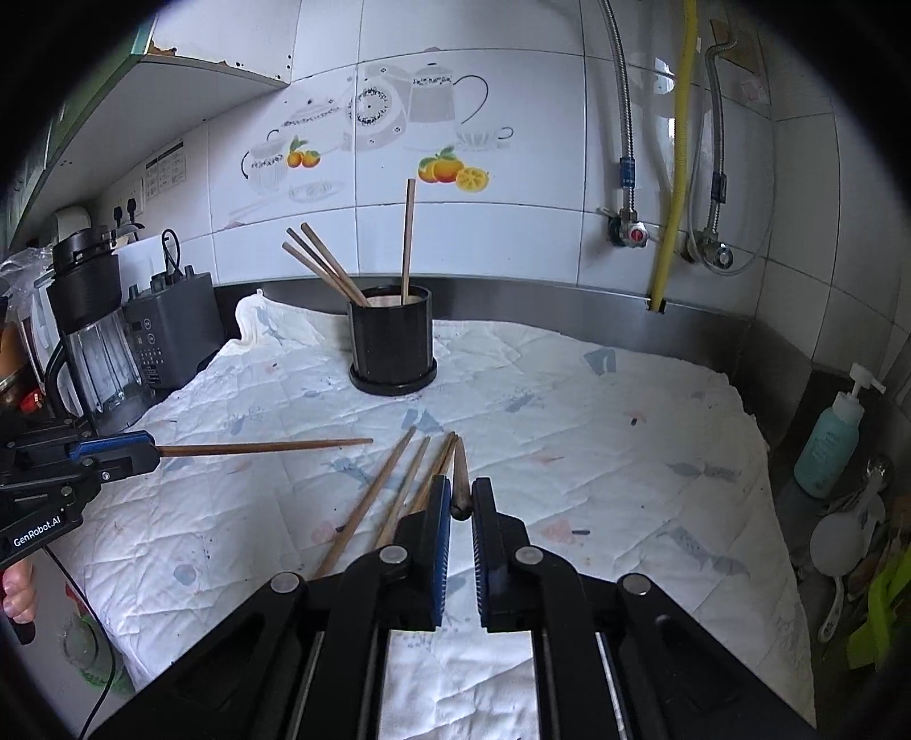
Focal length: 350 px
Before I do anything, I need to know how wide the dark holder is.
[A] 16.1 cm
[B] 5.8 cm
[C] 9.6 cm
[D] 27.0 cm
C
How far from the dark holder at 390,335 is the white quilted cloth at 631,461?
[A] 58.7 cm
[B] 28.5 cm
B
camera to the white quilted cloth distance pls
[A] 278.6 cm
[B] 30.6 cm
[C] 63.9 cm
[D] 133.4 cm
B
